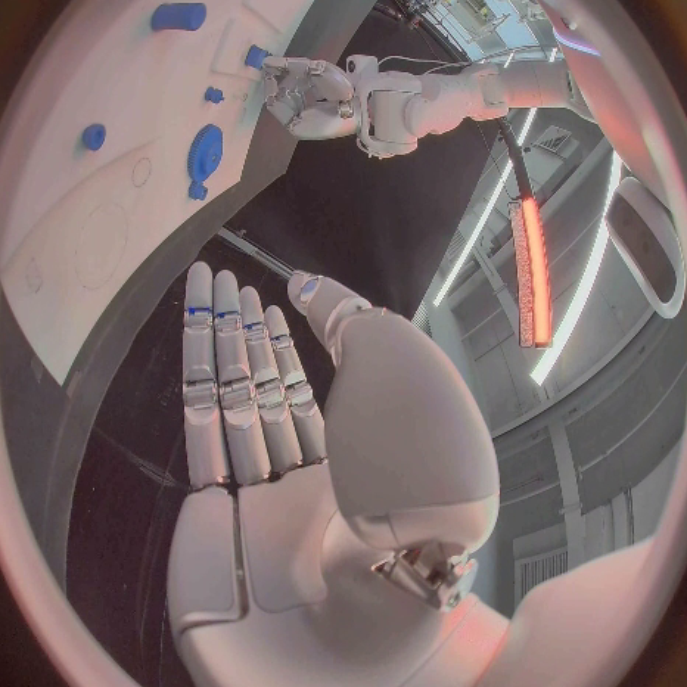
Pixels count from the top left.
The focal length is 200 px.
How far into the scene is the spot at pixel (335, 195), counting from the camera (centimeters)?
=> Somewhere near 98 centimeters.
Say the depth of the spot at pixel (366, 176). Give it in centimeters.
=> Depth: 96 centimeters.
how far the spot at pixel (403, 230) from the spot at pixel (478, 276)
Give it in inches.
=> Around 88 inches, point to point.
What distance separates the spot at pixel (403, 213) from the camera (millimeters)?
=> Approximately 1099 millimeters.
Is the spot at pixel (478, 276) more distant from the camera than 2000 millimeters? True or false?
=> true
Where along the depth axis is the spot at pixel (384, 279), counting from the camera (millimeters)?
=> About 1308 millimeters.
